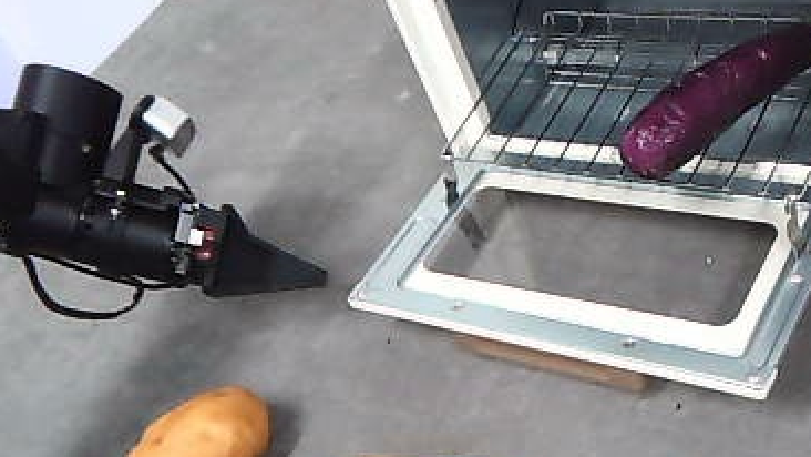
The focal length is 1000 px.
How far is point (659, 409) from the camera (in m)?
0.590
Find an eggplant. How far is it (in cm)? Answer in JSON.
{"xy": [714, 98], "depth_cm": 57.4}
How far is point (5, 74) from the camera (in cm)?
160.0
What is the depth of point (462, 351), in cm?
66.4
